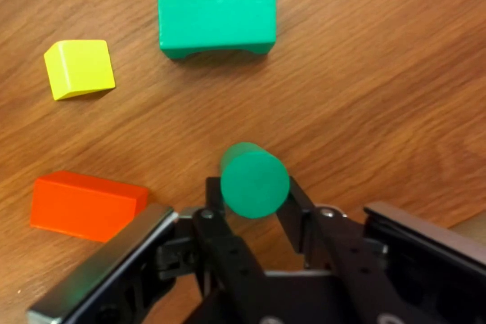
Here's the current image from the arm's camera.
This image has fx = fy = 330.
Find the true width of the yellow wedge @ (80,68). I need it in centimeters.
3.9 centimeters
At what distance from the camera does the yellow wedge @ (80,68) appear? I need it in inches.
7.4 inches
